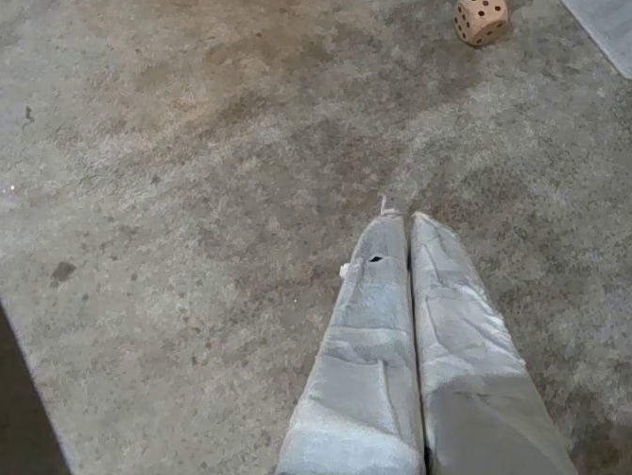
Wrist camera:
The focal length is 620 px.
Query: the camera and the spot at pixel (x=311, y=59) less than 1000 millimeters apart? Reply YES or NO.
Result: YES.
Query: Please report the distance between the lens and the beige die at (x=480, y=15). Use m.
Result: 0.721 meters.
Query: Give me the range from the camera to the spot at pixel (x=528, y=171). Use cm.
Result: 71.2 centimeters.
